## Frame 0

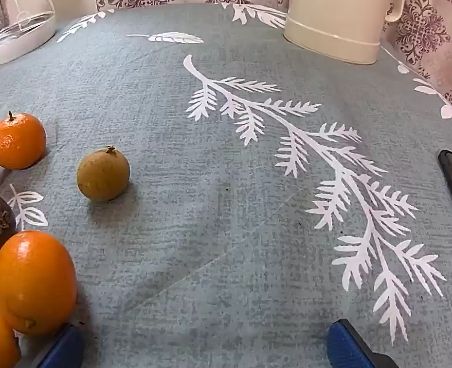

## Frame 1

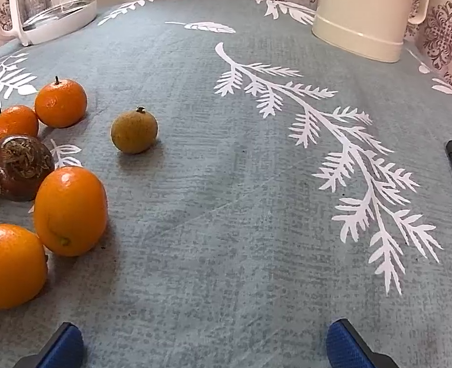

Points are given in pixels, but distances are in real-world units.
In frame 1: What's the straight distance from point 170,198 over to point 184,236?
Close to 26 millimeters.
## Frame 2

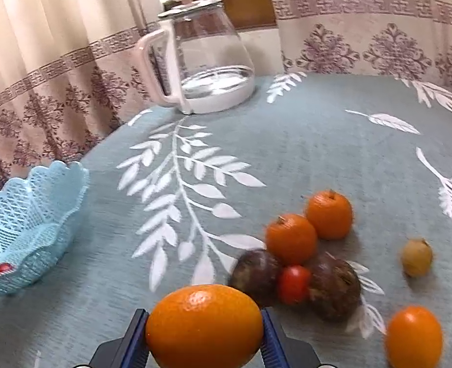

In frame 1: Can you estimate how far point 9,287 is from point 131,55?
My estimate is 265 millimeters.
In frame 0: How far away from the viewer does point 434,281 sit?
About 121 millimeters from the camera.
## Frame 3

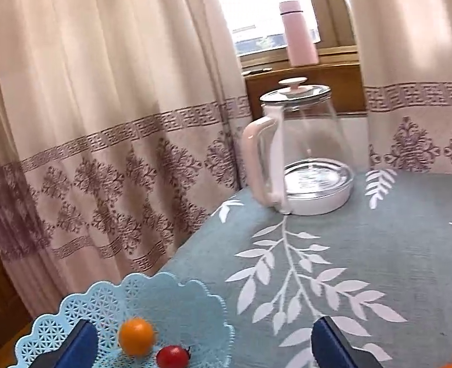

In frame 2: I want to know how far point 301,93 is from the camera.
Approximately 486 millimeters.
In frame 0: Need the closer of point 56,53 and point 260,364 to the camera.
point 260,364
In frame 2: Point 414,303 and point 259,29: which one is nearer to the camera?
It's point 414,303.
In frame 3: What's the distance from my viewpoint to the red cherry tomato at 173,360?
It's about 228 millimeters away.
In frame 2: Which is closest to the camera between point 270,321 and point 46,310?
The closer one is point 270,321.
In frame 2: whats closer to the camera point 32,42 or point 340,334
Point 340,334 is closest.
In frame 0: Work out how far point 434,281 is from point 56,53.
Somewhere around 444 millimeters.
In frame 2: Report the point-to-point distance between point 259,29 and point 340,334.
Roughly 650 millimeters.
